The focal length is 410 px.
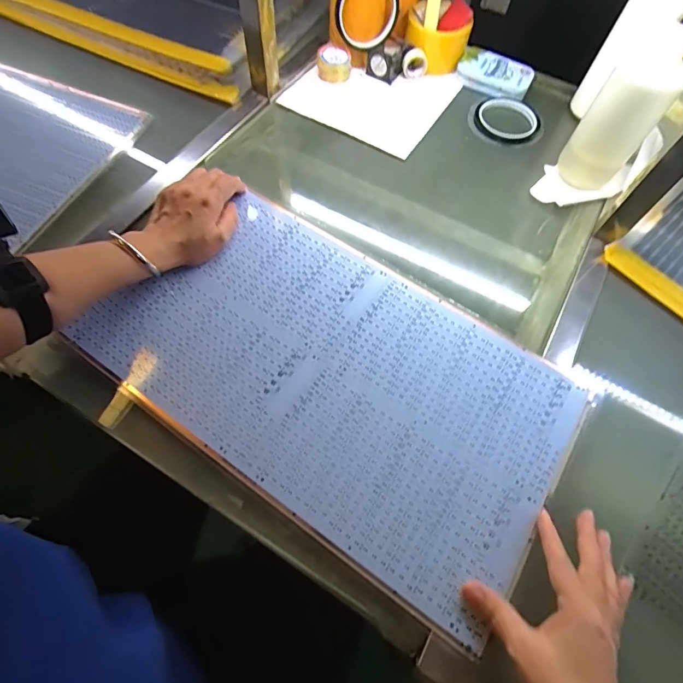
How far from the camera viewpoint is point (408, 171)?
1.822 ft

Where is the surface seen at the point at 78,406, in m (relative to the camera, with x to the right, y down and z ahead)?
(-0.254, 0.063, 0.393)

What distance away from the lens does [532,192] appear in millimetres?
519

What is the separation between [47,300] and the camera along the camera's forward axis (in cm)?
34.8

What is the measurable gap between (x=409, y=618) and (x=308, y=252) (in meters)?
0.368

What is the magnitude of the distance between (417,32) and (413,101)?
0.287ft

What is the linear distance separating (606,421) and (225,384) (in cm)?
38.5

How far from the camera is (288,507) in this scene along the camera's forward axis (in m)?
0.349

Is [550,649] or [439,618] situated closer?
[550,649]

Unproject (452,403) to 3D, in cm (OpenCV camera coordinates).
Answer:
(10.9, 6.1, 39.7)

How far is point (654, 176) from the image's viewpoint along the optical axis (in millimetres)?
418

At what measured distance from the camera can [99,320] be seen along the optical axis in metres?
0.425

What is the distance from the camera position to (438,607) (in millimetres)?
320

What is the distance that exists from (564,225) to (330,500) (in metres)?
0.435

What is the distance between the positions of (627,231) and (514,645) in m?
0.465

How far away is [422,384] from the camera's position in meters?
0.405

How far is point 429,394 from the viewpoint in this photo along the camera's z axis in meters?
0.400

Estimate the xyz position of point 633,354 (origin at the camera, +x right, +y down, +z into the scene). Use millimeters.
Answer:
(318, 14, 442)

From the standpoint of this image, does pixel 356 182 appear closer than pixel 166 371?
No

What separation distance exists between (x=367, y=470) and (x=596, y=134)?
0.468 metres

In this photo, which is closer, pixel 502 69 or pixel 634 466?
pixel 634 466

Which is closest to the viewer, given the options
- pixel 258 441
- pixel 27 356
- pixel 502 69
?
pixel 258 441

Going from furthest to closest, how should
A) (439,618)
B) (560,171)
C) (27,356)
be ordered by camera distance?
(560,171) → (27,356) → (439,618)
